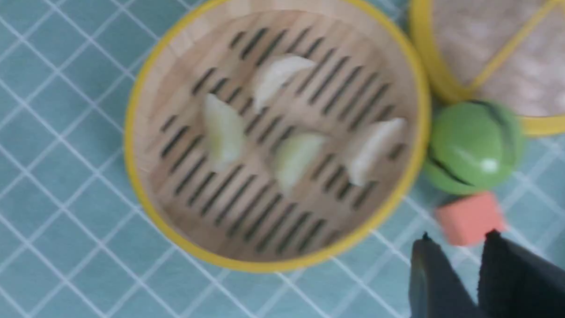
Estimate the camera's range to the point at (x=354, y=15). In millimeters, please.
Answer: Approximately 332 mm
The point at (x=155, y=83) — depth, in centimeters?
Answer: Approximately 33.2 cm
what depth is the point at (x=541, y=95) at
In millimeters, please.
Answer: Approximately 353 mm
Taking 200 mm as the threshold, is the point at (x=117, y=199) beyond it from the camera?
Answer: Yes
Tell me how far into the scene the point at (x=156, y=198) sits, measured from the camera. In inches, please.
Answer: Approximately 13.1 in
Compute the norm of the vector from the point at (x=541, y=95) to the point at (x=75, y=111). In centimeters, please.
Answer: Approximately 40.6 cm
